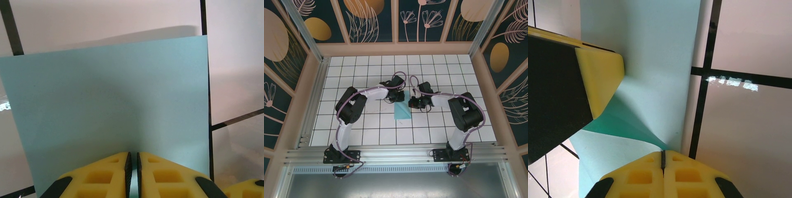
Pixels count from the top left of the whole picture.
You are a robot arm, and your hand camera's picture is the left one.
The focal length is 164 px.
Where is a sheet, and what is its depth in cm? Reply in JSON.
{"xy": [111, 95], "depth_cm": 8.2}
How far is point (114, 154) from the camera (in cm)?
8.7
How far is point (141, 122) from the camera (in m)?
0.090
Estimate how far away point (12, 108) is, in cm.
7.0
